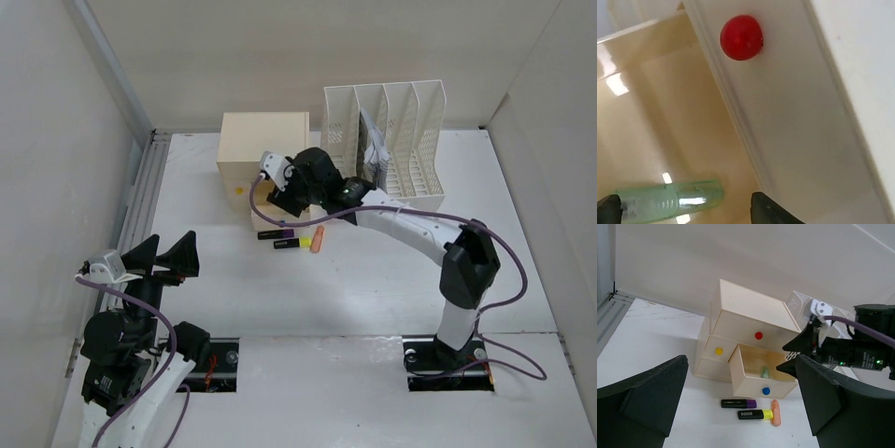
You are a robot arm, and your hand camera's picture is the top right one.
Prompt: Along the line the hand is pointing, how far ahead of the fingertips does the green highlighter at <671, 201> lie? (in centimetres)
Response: In the pointing direction, the distance still to close between the jaws and the green highlighter at <671, 201> is 4.8 centimeters.

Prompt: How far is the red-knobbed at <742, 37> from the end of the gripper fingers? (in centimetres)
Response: The red-knobbed at <742, 37> lies roughly 7.4 centimeters from the fingertips.

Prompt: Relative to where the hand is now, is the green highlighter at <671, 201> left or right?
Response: For alignment with the green highlighter at <671, 201>, the direction of travel is left.

